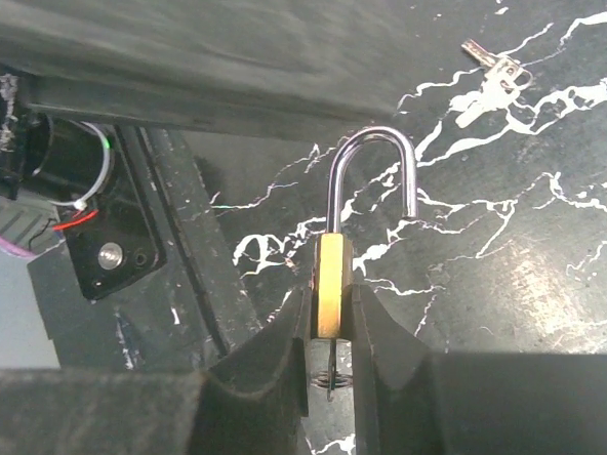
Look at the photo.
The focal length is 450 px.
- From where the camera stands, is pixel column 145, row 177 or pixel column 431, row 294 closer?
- Looking at pixel column 145, row 177 and pixel column 431, row 294, the camera sits closer to pixel column 431, row 294.
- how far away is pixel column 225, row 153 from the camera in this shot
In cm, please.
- From the lens, pixel column 225, row 153 is about 32.5 cm away.
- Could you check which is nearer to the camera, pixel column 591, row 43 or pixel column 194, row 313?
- Looking at pixel column 591, row 43 and pixel column 194, row 313, what sits nearer the lens is pixel column 591, row 43.
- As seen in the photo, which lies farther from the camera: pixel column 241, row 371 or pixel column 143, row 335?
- Comparing how far pixel column 241, row 371 and pixel column 143, row 335 are from the camera, the farther is pixel column 143, row 335.
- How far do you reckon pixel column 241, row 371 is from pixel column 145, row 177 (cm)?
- Going straight from pixel column 241, row 371 to pixel column 145, row 177 covers 29.2 cm.
